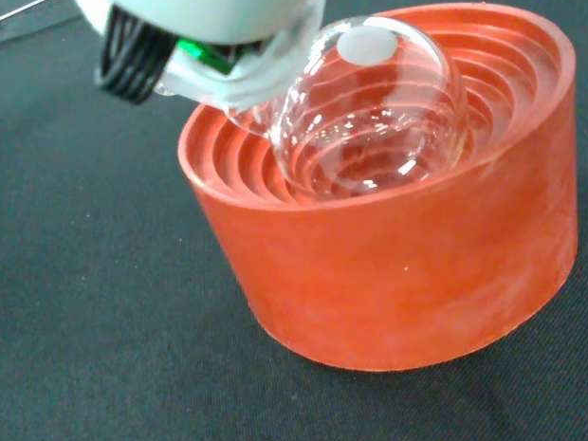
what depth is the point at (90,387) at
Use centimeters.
I'd say 16.2 cm.
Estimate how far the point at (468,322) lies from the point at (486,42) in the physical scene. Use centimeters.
Just about 7.3 cm.
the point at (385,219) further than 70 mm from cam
Yes
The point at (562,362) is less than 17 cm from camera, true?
Yes
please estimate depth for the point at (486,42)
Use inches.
5.9 in or so.
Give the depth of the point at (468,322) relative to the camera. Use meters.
About 0.126 m.
